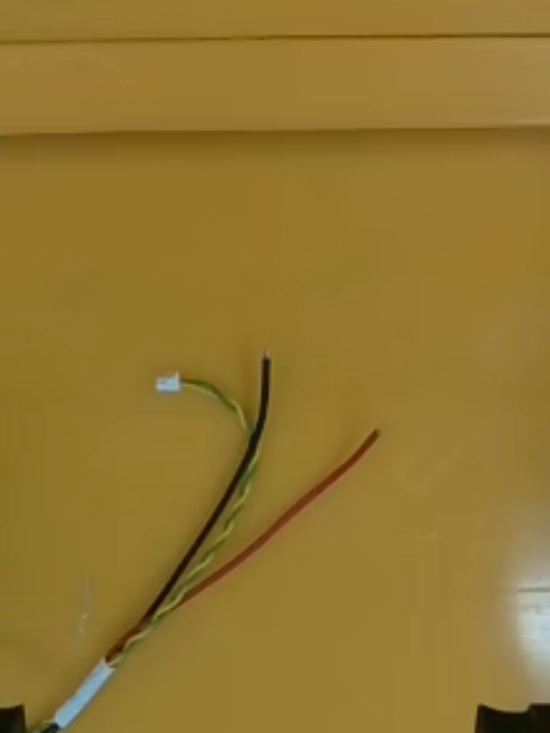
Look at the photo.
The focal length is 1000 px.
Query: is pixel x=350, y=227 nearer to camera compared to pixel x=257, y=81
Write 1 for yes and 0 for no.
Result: 0
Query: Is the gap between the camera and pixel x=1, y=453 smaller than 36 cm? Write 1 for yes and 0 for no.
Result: 1
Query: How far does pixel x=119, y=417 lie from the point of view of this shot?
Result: Roughly 25.4 cm.
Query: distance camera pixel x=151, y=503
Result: Depth: 26.4 cm.
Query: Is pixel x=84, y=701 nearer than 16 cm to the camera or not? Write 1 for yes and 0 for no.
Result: 0
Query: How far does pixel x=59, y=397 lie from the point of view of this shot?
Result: It's about 25.0 cm away.
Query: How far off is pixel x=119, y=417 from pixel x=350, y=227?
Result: It comes to 7.6 cm.
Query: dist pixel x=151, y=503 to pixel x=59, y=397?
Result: It comes to 3.8 cm.
